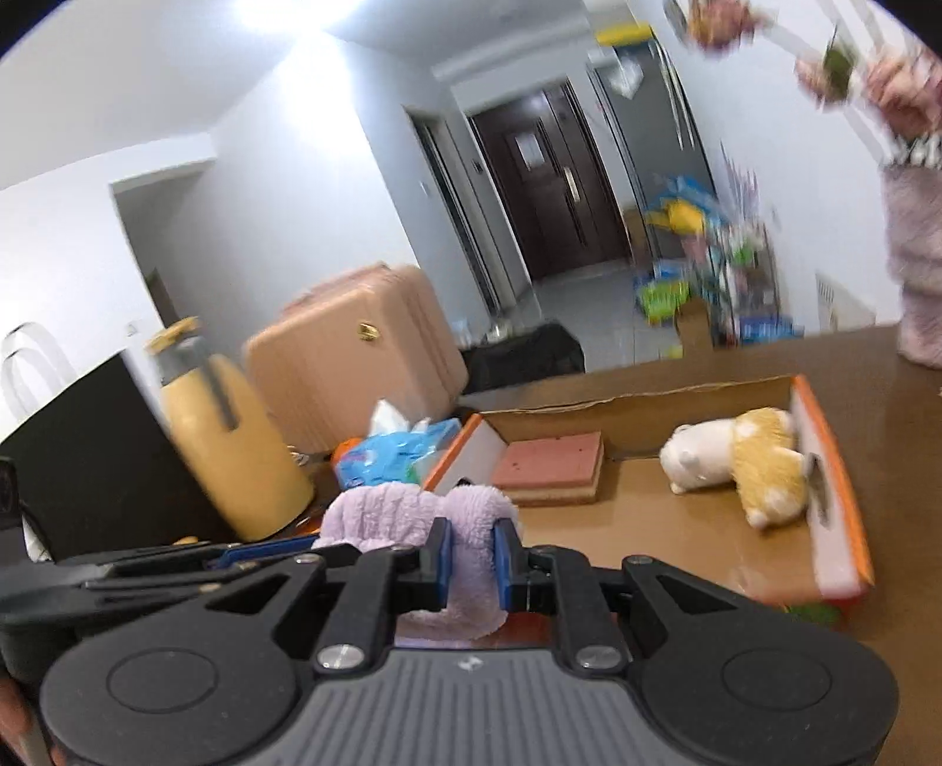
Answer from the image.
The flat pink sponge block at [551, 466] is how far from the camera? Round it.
41 cm
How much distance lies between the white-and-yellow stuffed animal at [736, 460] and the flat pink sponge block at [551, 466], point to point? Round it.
17 cm
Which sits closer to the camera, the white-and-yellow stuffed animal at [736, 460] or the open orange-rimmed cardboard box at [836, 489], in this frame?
the open orange-rimmed cardboard box
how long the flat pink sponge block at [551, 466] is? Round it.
11 cm
